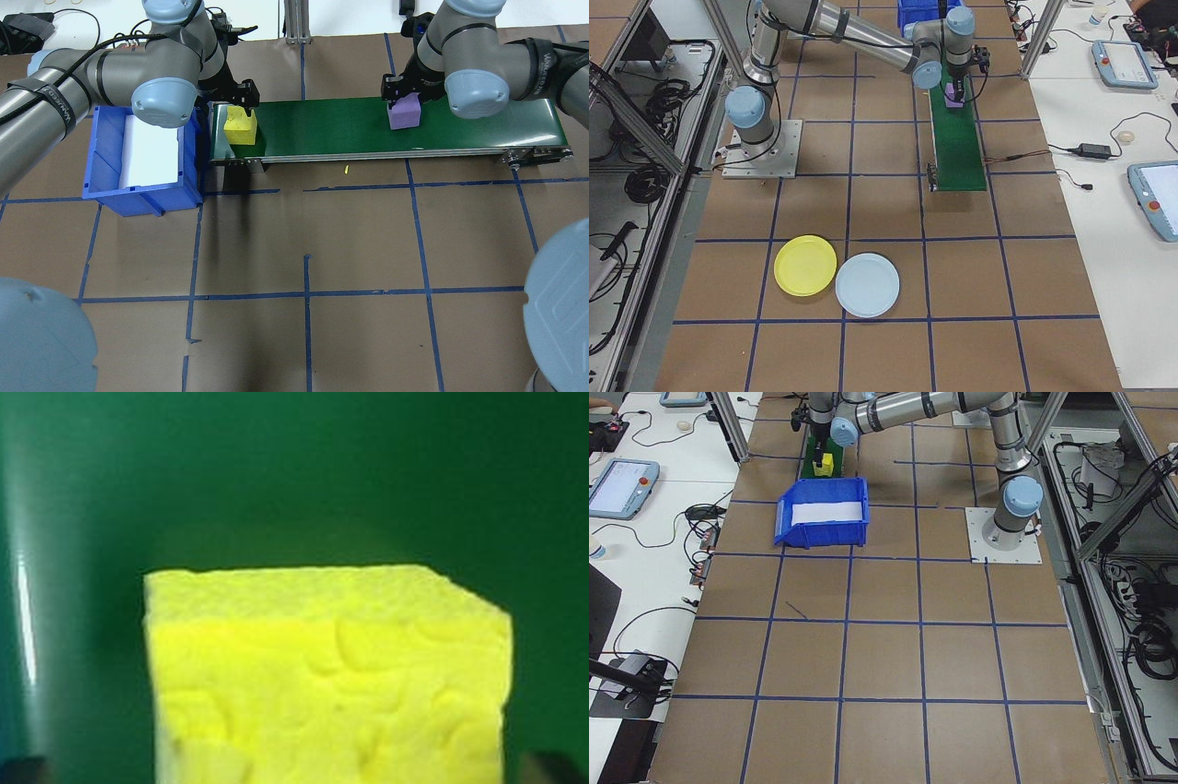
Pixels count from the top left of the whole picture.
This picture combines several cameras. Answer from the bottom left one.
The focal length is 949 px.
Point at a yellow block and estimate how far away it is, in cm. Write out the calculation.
Position in the image: (333, 752)
Endpoints: (156, 761), (503, 752)
Apparent span = √((503 − 156)² + (761 − 752)²) = 347 px
Real span ≈ 5.6 cm
Depth = focal length × real span / apparent span = 949 × 5.6 / 347 = 15.3 cm
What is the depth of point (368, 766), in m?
0.149
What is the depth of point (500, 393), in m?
0.206
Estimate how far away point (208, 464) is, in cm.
20.6
